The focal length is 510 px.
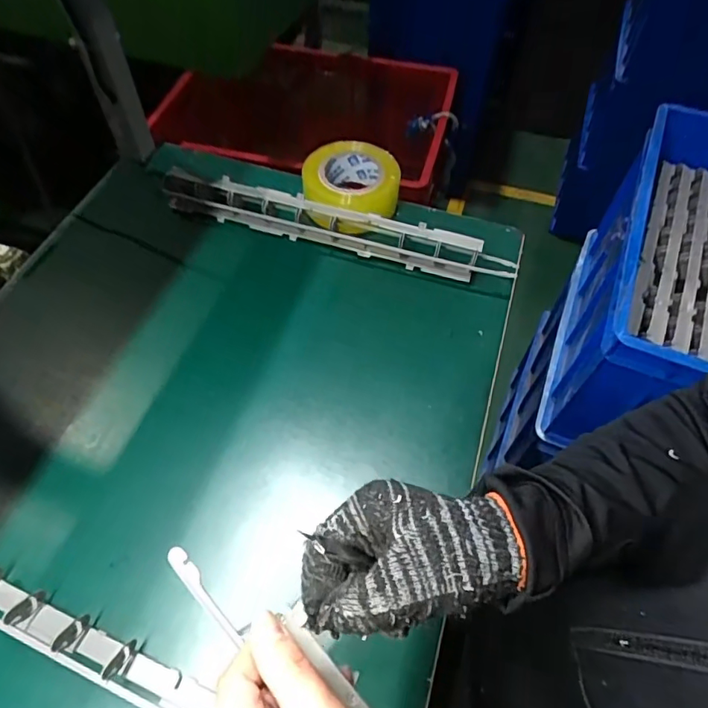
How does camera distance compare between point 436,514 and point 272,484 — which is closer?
point 436,514

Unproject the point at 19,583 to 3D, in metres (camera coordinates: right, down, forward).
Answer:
(-0.296, 0.203, 0.451)

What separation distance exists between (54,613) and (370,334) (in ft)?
1.34

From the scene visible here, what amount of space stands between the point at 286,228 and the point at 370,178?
0.517ft

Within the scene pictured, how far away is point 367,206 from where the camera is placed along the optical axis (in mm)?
661

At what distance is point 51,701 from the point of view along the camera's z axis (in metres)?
0.41

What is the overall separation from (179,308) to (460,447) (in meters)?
0.37

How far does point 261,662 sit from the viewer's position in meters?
0.22

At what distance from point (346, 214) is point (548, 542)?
0.48 metres

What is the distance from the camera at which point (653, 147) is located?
34.09 inches

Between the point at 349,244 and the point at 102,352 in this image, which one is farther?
the point at 349,244

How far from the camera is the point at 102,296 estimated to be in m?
0.64

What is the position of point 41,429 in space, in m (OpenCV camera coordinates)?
(-0.331, 0.080, 0.539)

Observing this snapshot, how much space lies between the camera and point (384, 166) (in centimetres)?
70.9

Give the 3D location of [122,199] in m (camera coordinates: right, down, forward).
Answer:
(-0.322, -0.215, 0.708)

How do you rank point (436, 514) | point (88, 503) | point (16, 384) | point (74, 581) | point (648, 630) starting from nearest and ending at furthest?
point (648, 630)
point (436, 514)
point (74, 581)
point (88, 503)
point (16, 384)

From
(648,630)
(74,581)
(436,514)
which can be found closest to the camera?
(648,630)

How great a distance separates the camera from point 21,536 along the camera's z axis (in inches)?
18.93

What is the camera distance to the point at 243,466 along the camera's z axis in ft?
1.72

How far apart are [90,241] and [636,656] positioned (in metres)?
0.72

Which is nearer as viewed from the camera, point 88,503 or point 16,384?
point 88,503

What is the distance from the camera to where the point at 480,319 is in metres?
0.63

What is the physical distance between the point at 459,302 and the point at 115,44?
53.7cm
